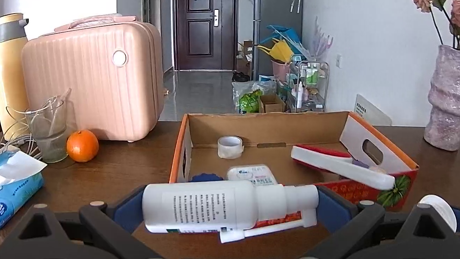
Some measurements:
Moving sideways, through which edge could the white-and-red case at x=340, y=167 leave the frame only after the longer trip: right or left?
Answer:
left
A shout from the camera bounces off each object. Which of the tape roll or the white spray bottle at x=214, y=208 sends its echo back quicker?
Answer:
the white spray bottle
